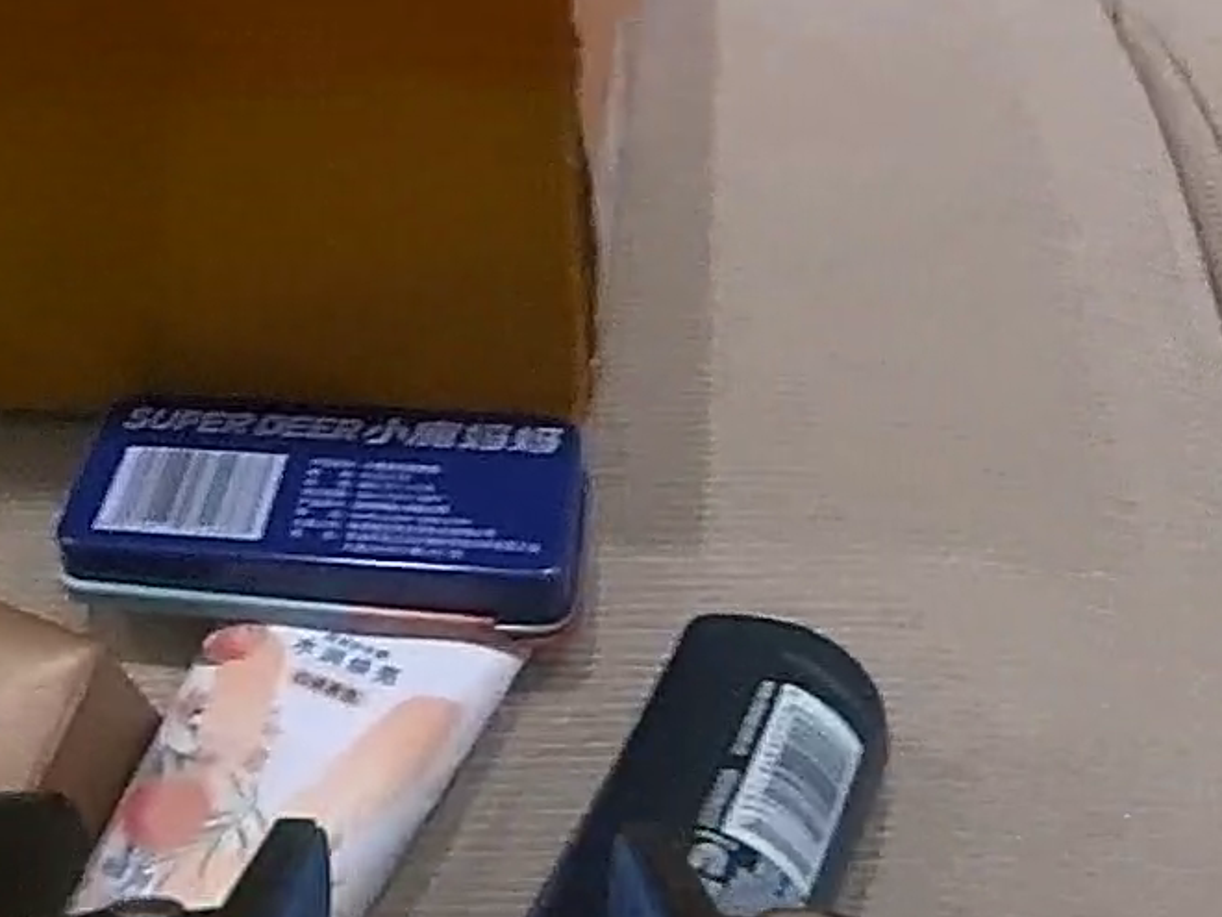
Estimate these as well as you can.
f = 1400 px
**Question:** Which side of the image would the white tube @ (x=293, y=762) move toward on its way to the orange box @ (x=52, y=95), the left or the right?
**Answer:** Left.

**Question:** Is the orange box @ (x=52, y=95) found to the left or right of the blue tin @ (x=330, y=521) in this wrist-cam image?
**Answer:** Left.

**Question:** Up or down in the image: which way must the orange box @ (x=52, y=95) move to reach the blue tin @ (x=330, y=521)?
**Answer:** Down.

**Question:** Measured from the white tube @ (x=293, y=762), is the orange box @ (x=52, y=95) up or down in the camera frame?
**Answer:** Up.

